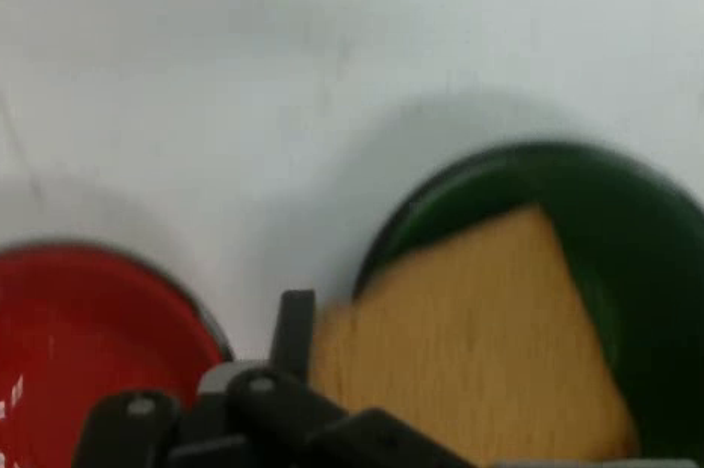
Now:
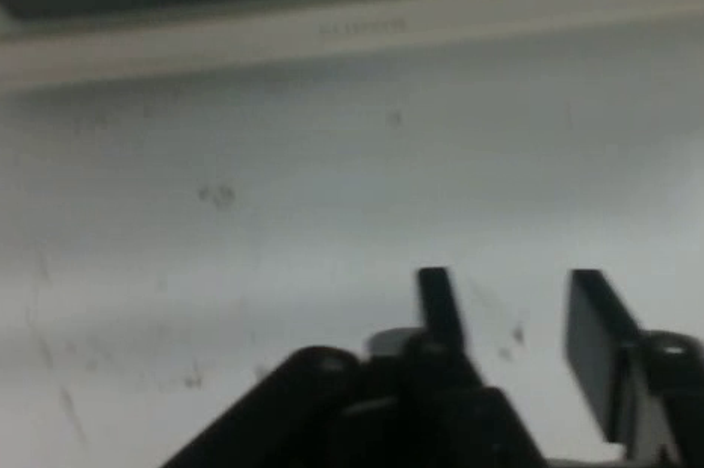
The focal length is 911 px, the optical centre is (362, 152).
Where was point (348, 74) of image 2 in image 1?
out of view
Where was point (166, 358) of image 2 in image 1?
out of view
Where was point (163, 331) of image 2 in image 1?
out of view
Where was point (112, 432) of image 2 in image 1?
[5, 26]
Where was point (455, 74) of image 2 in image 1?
out of view
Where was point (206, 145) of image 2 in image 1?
out of view
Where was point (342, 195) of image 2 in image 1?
out of view
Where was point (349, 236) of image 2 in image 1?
out of view
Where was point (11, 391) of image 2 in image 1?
out of view
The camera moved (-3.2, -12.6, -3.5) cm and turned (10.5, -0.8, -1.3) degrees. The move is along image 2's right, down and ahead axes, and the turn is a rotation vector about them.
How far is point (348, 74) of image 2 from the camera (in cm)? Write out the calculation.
Match in image 1: out of view, so can't triangulate
Estimated depth ≈ 50.9 cm
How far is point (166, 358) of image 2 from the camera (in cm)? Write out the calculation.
Match in image 1: out of view, so can't triangulate
Estimated depth ≈ 47.5 cm
